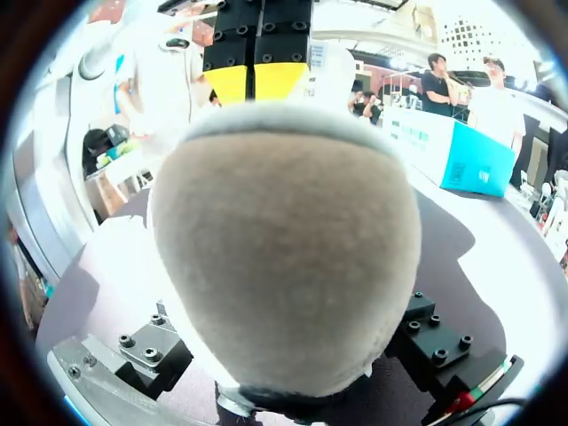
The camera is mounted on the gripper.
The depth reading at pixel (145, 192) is 11.8 inches.
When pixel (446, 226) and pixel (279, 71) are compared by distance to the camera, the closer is pixel (279, 71).
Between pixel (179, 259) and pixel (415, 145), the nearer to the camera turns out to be pixel (179, 259).
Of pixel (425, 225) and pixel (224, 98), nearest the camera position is pixel (224, 98).
